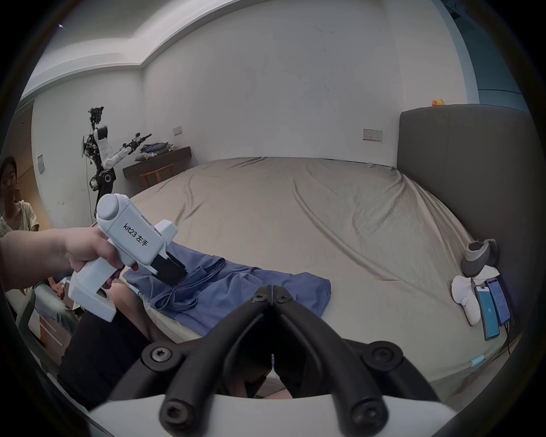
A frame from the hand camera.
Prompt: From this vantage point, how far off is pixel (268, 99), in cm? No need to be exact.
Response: 119

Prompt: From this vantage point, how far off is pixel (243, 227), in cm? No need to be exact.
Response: 48

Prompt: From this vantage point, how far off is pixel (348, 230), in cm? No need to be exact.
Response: 42

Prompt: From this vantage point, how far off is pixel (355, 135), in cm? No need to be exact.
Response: 113

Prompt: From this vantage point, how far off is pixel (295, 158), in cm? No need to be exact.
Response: 135

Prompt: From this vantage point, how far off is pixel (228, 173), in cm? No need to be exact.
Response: 107

